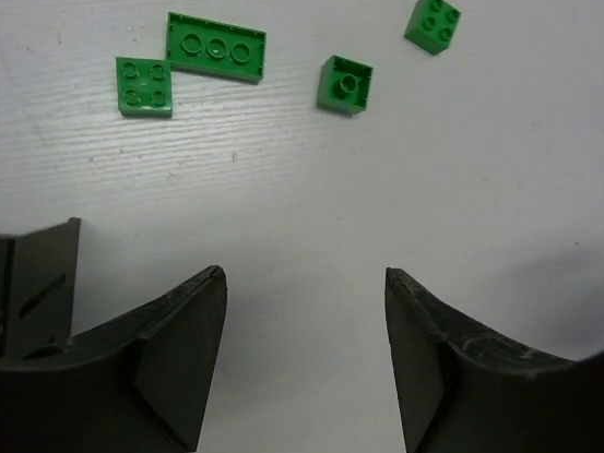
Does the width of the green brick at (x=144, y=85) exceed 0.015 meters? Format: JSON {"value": true}
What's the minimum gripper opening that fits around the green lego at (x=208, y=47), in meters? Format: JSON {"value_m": 0.033}
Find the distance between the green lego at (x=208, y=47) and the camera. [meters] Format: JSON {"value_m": 0.279}
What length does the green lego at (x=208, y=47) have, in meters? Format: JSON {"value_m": 0.063}
